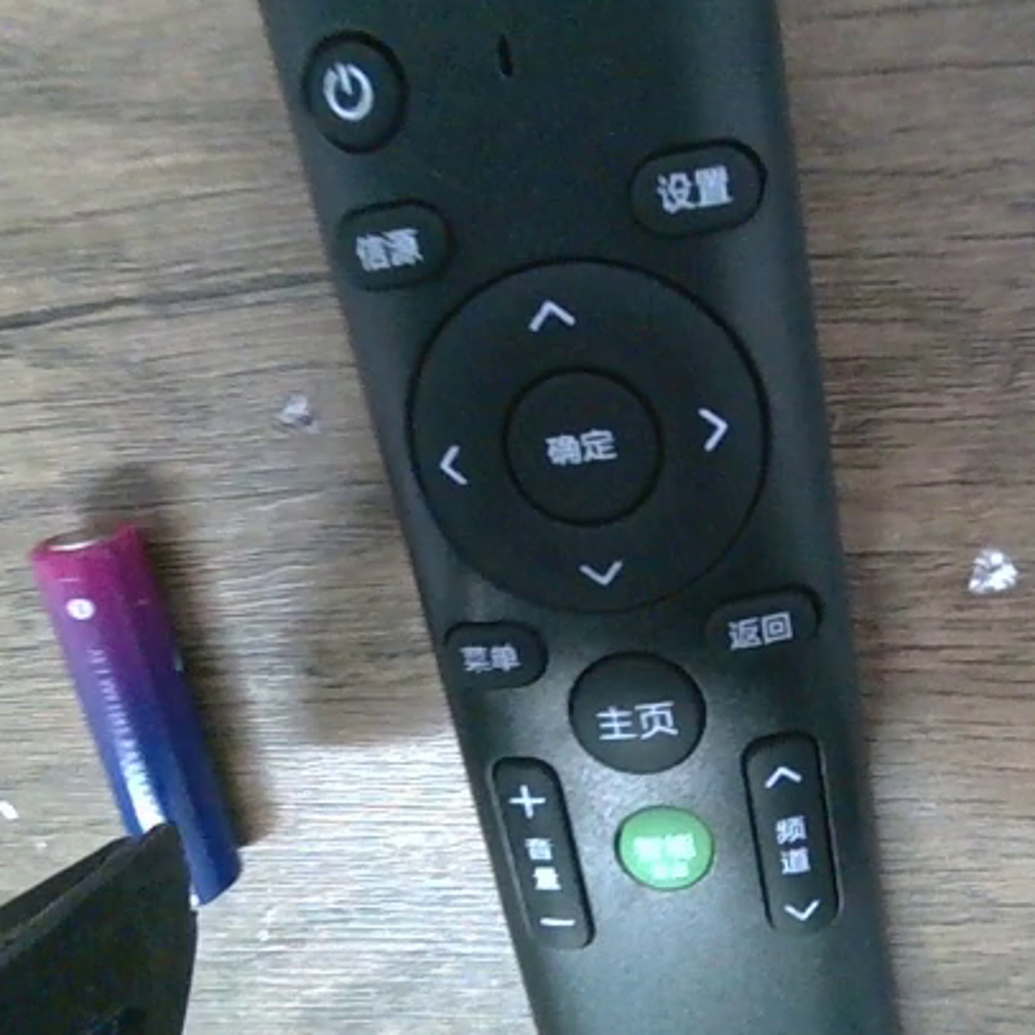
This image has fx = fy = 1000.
Measured along its longest side, the slim purple battery is about 3.8 centimetres.
In this image, the depth of the slim purple battery is roughly 9.9 centimetres.
